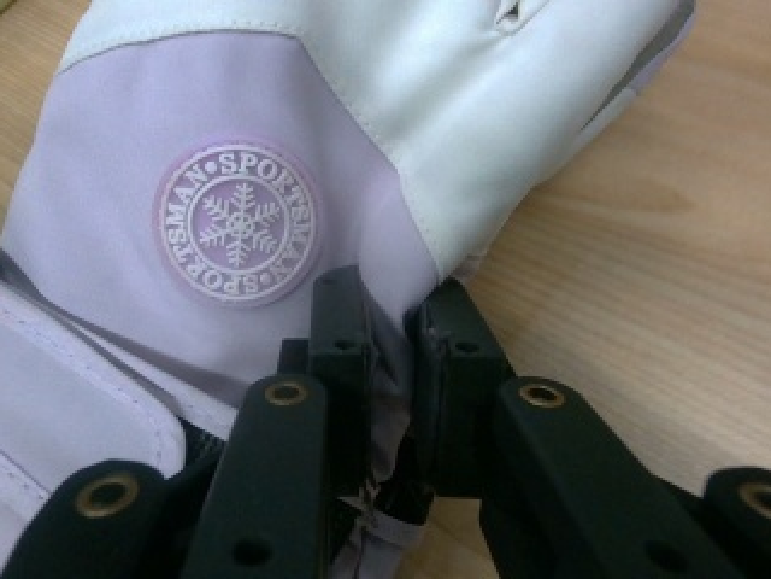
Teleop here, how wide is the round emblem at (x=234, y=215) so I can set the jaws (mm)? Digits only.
29
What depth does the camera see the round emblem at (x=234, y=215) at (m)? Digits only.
0.093
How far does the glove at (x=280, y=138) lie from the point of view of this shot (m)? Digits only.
0.091
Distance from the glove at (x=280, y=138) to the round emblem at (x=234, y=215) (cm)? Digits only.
1.6
